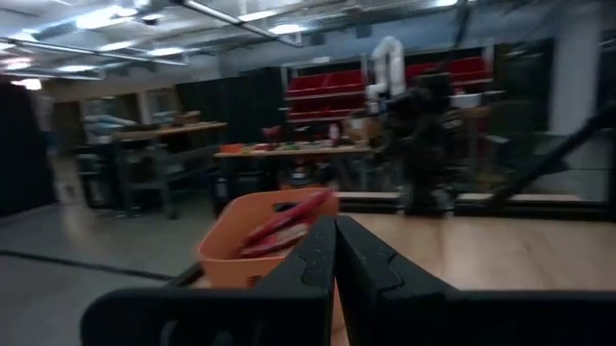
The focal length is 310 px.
Say the depth of the spot at pixel x=137, y=253. Report lengths in meters. 2.58
Checking: how far is the spot at pixel x=358, y=184 from my camera right now in meters? 3.19
how far away is the spot at pixel x=425, y=280 from the camera in this shot
Report lengths in meters. 0.06
So how far away from us is the spot at pixel x=36, y=271 in this picture in meters? 2.39
